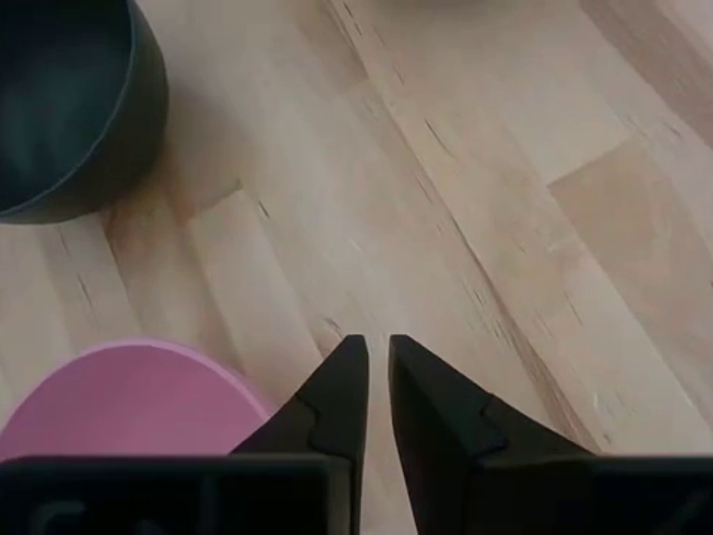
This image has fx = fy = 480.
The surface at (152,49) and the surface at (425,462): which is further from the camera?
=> The surface at (152,49).
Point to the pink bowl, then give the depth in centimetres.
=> (119,409), 22.3 centimetres
